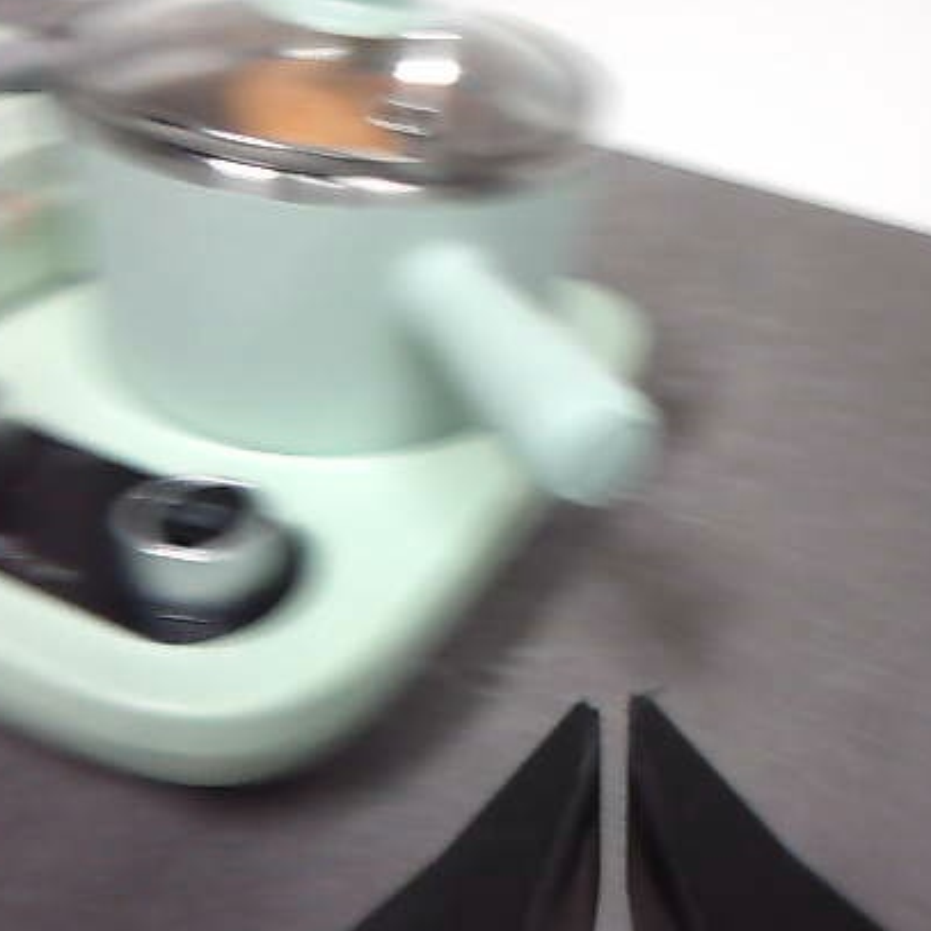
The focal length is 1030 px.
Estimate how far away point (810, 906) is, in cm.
7.7
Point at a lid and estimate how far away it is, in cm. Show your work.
Position in the image: (339, 74)
Edges: (78, 39), (586, 77)
Size in pixels = sqrt((586 - 78)^2 + (77 - 39)^2) = 509 px
True size ≈ 14.8 cm
Depth = focal length * true size / size in pixels = 1030 * 14.8 / 509 = 29.9 cm
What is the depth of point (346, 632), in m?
0.252
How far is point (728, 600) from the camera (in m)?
0.367
